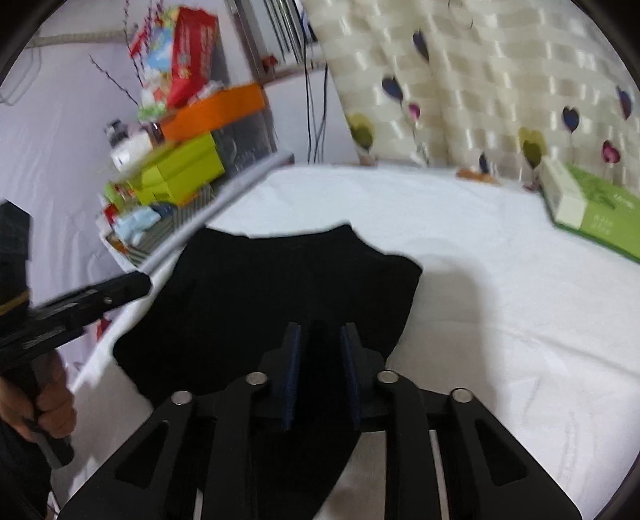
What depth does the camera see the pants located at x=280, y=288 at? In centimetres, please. 18.6 cm, roughly.
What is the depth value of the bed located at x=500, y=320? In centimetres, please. About 14.2 cm.
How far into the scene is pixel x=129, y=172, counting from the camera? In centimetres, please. 38.7 cm.
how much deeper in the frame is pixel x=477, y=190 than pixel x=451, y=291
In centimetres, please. Around 9.0 cm, I think.
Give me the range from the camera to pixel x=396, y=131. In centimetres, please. Roughly 33.7 cm from the viewpoint.
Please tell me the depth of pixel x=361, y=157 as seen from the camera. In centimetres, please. Approximately 42.1 cm.
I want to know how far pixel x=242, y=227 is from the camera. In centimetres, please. It's roughly 32.5 cm from the lens.
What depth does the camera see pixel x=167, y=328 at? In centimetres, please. Maybe 17.8 cm.
